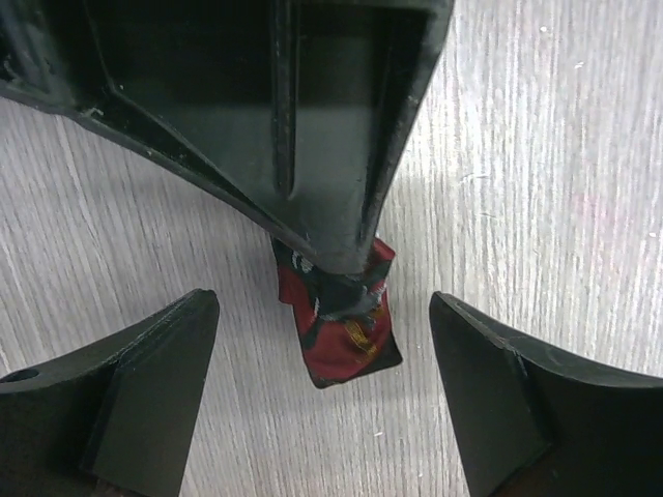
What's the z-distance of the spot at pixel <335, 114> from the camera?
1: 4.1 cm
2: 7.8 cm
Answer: 2: 7.8 cm
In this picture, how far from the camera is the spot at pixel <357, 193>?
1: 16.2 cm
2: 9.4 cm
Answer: 2: 9.4 cm
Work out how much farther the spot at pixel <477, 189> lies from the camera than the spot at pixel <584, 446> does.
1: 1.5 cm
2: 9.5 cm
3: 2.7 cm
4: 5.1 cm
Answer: 2: 9.5 cm
